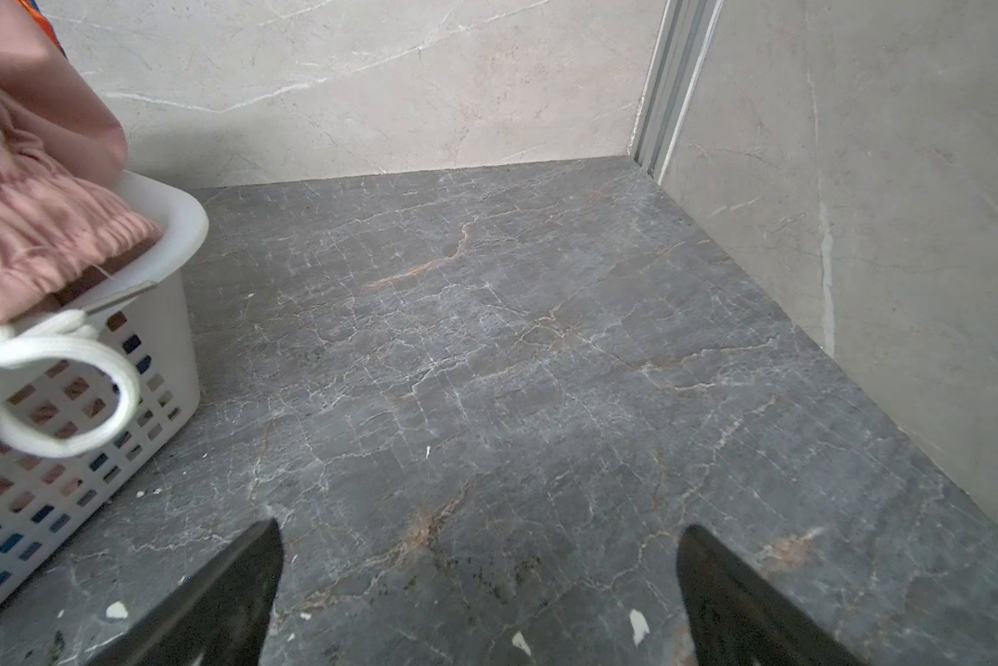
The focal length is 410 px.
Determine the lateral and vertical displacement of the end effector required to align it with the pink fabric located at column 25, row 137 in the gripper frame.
6.1 in to the left; 2.9 in up
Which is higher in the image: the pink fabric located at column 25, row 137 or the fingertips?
the pink fabric located at column 25, row 137
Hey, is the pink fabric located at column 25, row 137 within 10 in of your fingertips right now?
yep
